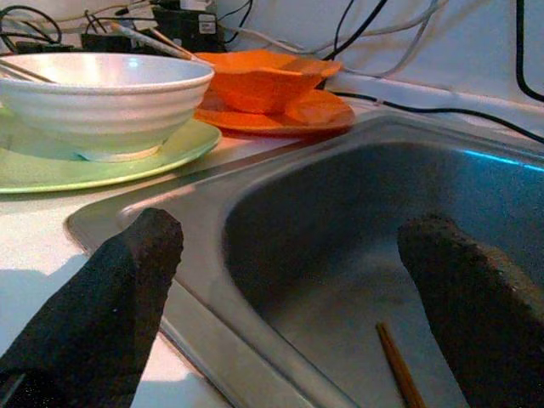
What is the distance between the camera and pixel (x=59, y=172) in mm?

about 232mm

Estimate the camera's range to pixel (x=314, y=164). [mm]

about 315mm

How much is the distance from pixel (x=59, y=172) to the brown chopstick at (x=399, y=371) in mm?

about 335mm

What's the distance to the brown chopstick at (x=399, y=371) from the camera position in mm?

about 323mm

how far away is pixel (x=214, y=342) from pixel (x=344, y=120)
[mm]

about 317mm

